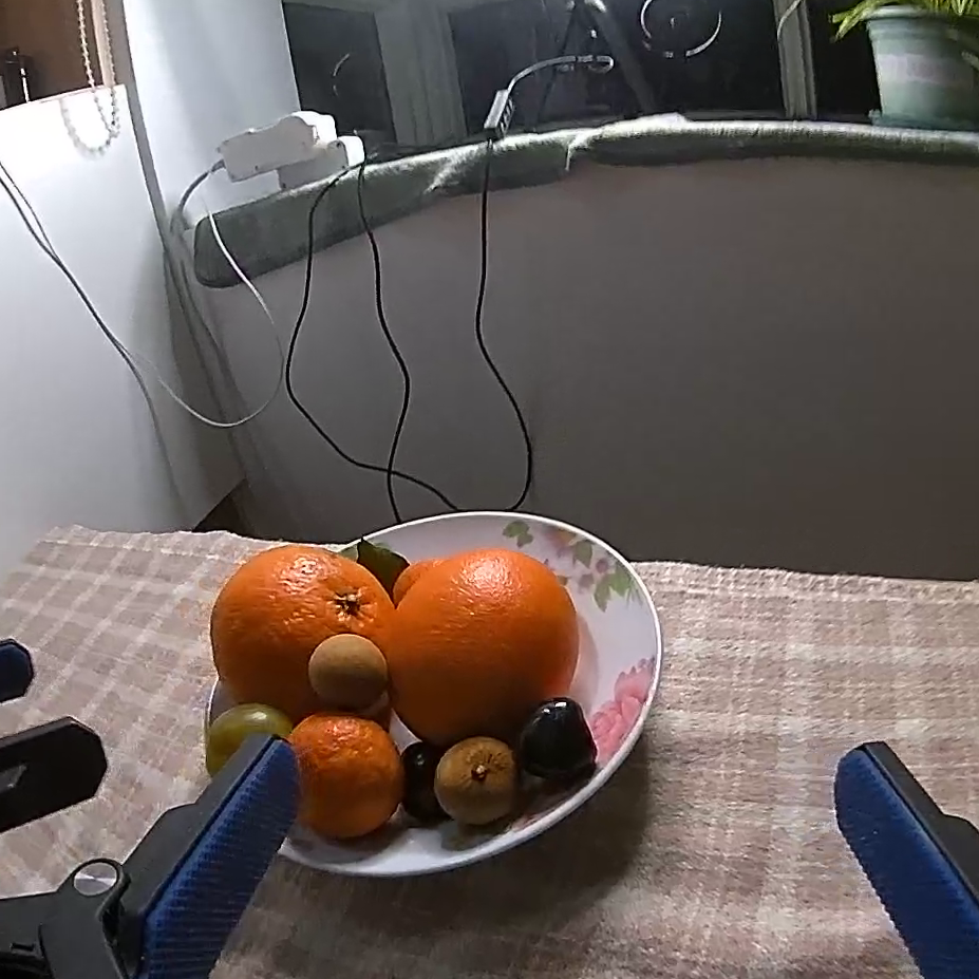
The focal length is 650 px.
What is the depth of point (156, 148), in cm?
50.4
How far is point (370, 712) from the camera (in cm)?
19.5
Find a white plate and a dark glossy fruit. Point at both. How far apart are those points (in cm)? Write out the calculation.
White plate: at (621, 631), depth ~ 24.0 cm
Dark glossy fruit: at (557, 738), depth ~ 18.5 cm
Offset in the image plane ~ 3.5 cm
Depth offset = 24.0 - 18.5 = 5.5 cm
Distance = sqrt(offset in the image plane**2 + depth offset**2) = sqrt(3.5**2 + 5.5**2) = 6.5 cm
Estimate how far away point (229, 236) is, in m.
0.537
